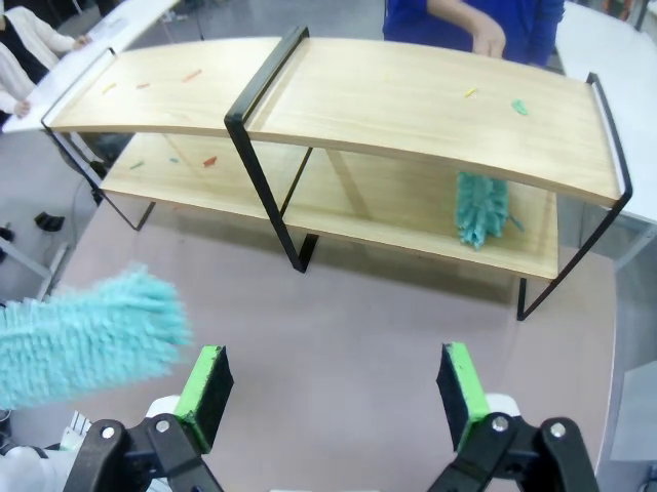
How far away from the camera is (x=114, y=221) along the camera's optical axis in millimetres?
797

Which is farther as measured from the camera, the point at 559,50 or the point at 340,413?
the point at 559,50

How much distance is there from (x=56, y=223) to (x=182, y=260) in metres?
1.94

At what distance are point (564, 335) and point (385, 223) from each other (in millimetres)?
376

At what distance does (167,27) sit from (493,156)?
3.31m

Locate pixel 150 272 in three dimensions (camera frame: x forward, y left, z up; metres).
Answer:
(0.714, 0.373, -0.040)

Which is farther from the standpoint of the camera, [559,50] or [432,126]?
[559,50]

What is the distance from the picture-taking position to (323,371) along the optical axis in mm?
581

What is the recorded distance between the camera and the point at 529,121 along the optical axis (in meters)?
0.34

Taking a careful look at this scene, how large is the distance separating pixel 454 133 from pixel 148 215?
70.4 cm

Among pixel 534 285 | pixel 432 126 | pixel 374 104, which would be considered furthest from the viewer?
pixel 534 285

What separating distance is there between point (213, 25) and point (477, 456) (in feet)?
11.38

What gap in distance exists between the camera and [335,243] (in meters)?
0.69

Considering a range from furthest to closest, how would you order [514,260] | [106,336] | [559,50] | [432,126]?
[559,50]
[514,260]
[432,126]
[106,336]

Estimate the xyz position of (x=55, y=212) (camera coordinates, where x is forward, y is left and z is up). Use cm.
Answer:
(208.1, 190.1, 28.0)

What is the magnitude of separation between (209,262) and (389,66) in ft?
1.63

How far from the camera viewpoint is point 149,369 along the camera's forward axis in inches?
11.95

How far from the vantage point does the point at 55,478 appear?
1.630ft

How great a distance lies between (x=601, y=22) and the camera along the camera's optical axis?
102.7 cm

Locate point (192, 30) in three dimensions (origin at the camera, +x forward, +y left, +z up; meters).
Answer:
(2.498, 1.113, 1.814)

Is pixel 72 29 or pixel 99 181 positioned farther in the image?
pixel 72 29

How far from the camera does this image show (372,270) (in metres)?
0.65

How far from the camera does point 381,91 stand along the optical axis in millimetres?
376
